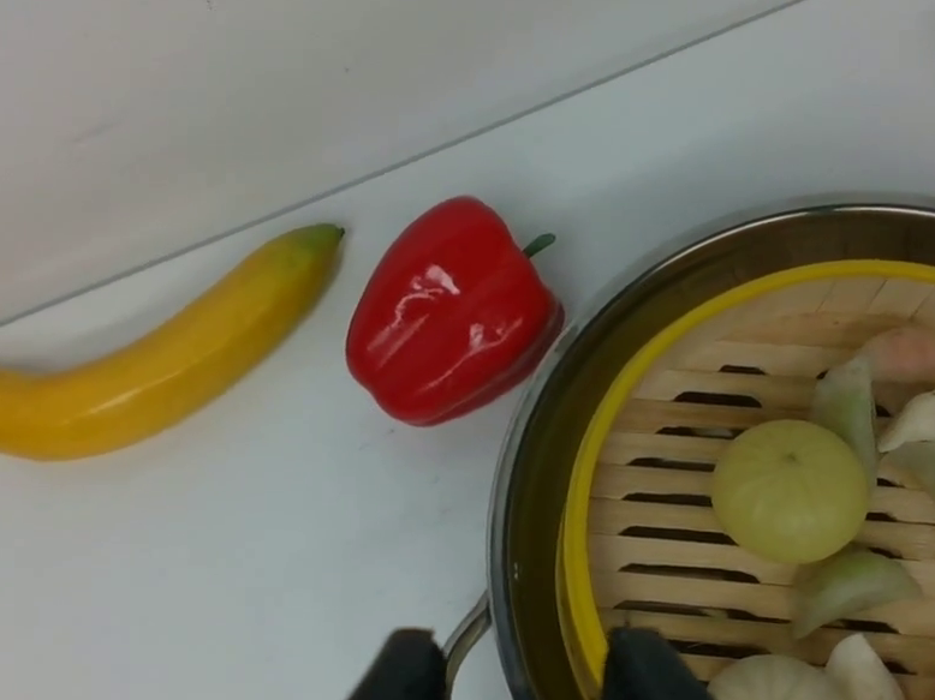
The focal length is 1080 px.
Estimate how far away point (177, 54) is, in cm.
40.8
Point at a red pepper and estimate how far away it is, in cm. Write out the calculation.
Pixel: (460, 313)
Endpoints: (405, 421), (504, 224)
Apparent span = √((504 − 405)² + (421 − 224)²) = 220 px
True span ≈ 8.9 cm
Distance from the camera = focal length × true span / apparent span = 1080 × 8.9 / 220 = 43.7 cm
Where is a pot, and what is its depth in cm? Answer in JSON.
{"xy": [865, 247], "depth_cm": 42.0}
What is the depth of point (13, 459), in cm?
48.0
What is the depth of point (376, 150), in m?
0.512
